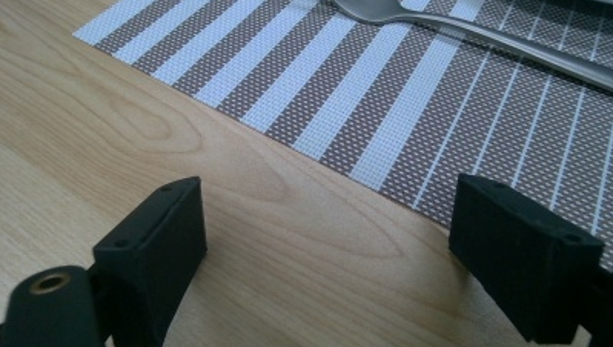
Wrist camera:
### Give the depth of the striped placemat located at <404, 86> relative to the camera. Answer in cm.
13.4

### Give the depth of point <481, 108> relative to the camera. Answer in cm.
13.0

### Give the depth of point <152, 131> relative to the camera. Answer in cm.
12.3

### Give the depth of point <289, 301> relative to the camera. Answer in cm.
9.5

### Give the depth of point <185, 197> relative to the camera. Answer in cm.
7.6

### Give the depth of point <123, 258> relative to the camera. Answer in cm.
5.7

